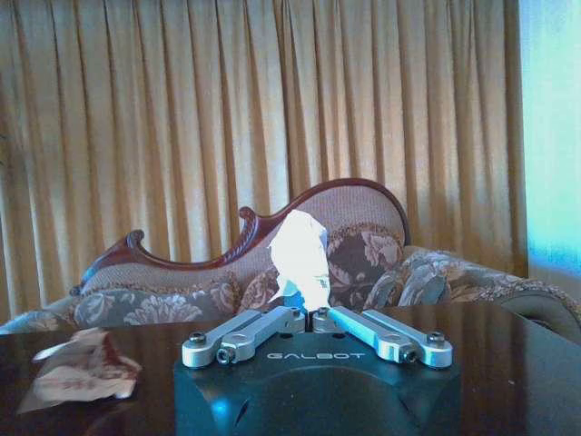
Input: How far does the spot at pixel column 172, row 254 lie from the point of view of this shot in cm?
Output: 232cm.
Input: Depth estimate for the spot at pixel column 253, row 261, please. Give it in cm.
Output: 175cm.
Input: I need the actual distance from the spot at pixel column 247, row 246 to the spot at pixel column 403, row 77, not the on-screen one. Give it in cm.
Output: 154cm.
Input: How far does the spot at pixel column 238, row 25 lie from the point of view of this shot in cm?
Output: 225cm.
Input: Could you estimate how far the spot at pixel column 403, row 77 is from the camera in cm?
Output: 233cm.
